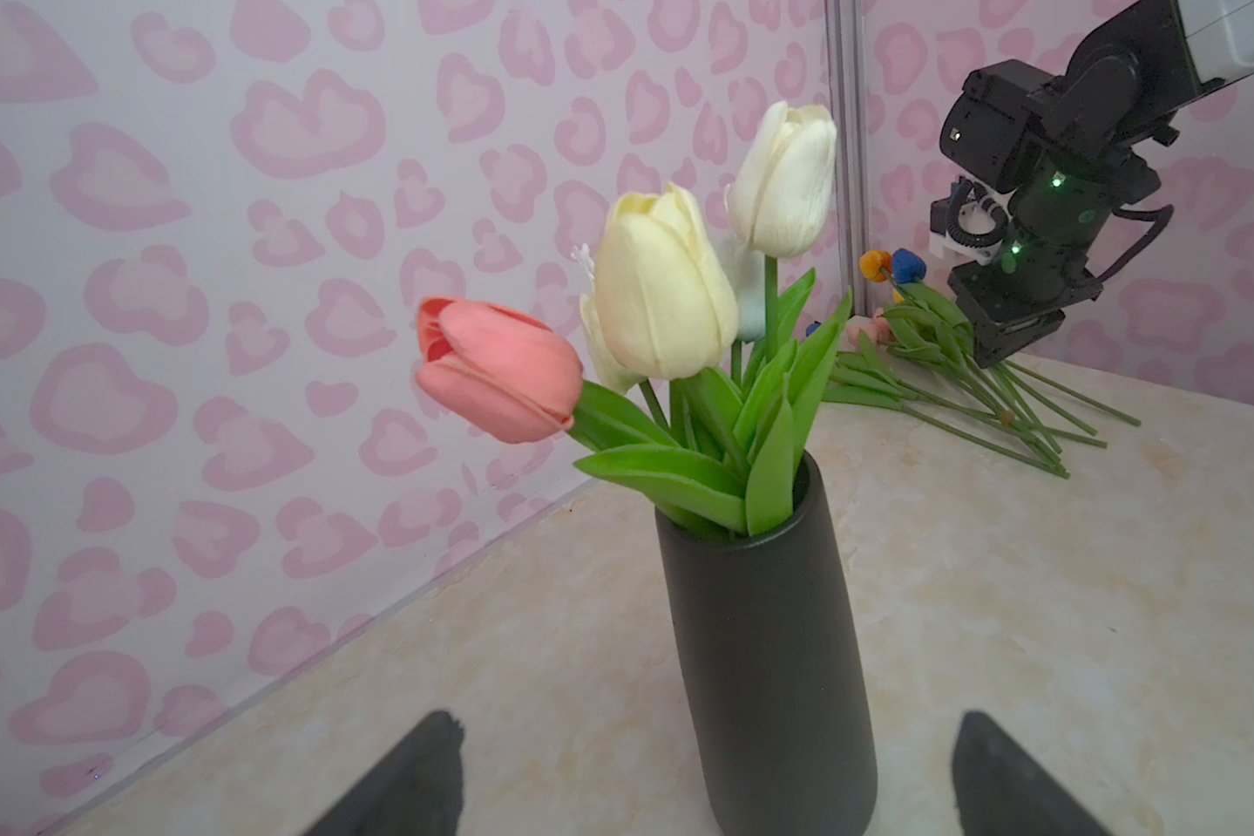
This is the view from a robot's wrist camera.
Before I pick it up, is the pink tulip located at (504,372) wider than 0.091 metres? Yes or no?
no
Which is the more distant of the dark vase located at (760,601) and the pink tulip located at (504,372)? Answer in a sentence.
In this photo, of the dark vase located at (760,601) and the pink tulip located at (504,372), the more distant one is the dark vase.
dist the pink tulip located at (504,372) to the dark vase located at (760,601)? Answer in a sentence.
The pink tulip located at (504,372) and the dark vase located at (760,601) sit about 5.2 inches from each other.
